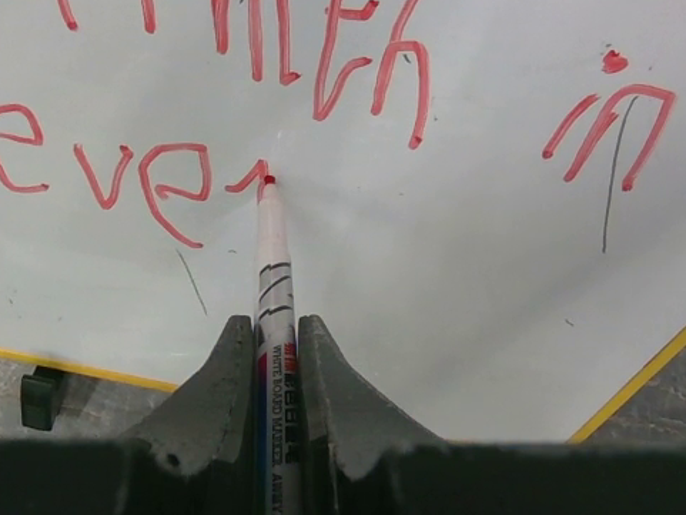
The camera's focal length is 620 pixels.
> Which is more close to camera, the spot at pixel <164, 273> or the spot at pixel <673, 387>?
spot at pixel <164, 273>
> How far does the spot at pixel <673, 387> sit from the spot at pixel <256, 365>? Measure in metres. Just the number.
0.296
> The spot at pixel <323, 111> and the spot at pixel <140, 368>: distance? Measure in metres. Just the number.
0.148
